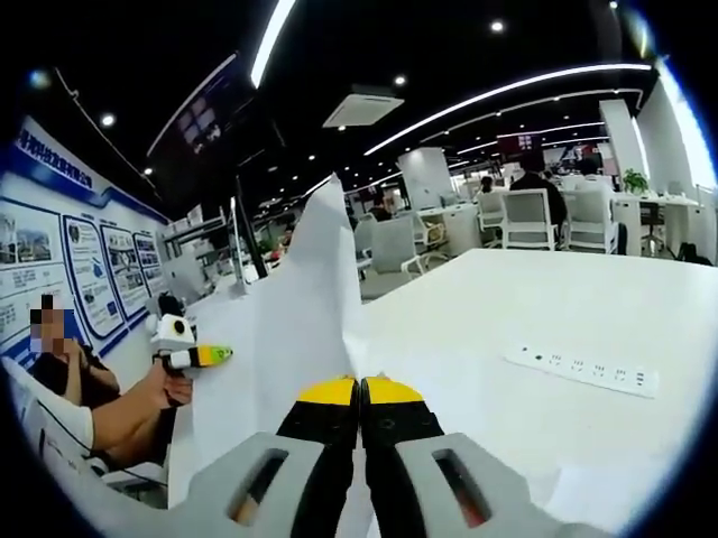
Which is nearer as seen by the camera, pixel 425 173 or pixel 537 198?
pixel 537 198

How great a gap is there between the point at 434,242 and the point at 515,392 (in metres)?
3.192

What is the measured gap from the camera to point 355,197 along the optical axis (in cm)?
508.7

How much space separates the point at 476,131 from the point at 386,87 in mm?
3959

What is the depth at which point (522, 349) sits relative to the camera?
311 millimetres

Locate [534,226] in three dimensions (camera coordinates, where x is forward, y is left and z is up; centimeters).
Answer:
(156.7, -147.6, 38.3)

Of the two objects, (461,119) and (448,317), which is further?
(461,119)

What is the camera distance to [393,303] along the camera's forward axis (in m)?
0.668

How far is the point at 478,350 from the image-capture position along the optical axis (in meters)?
0.357

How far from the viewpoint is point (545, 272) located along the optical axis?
0.529 m

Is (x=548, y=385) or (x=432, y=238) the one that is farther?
(x=432, y=238)

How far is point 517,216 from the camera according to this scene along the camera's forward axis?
167.2cm

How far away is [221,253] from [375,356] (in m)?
4.720

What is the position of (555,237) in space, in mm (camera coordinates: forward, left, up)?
(1528, -1726, 310)

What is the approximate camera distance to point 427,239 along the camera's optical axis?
3.312m

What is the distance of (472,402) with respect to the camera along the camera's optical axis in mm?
255

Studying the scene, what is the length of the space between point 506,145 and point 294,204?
4802 mm
